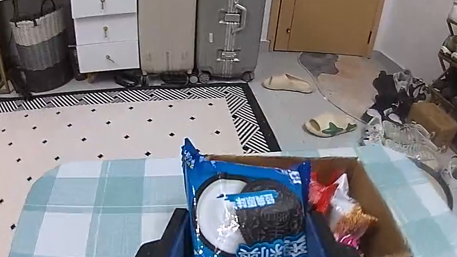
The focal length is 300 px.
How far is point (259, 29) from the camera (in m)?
1.564
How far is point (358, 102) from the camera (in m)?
1.712
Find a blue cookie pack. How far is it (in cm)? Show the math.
Position in the image: (247, 212)
Edges: (189, 217), (304, 215)
Span in pixels = sqrt((304 - 189)^2 + (217 - 215)^2) = 115 px
Physical span ≈ 4.5 cm
Distance from the camera = focal length * physical span / span in pixels = 300 * 4.5 / 115 = 11.7 cm
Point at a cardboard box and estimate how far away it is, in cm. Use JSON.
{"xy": [424, 113], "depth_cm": 137.2}
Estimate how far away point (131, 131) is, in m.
1.255
